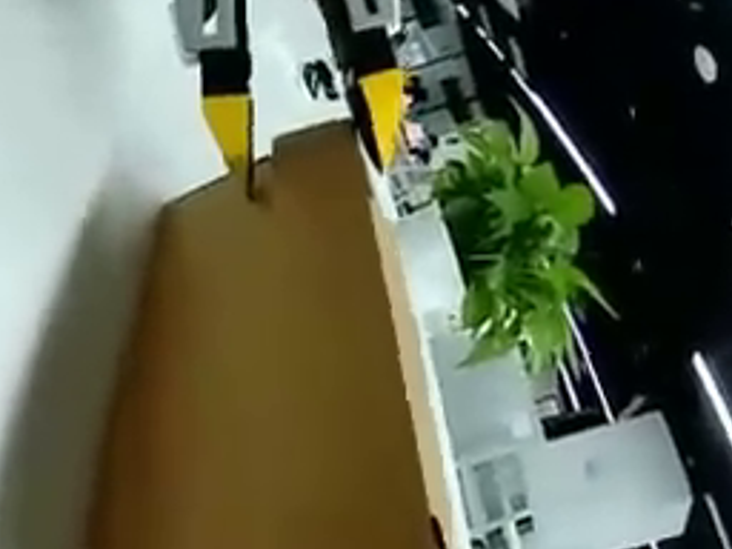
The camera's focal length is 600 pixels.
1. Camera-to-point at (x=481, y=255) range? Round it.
32 inches
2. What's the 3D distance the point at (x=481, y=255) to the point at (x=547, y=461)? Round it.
211 inches
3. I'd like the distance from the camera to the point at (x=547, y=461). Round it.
219 inches
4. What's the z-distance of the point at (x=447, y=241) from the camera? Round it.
32 inches
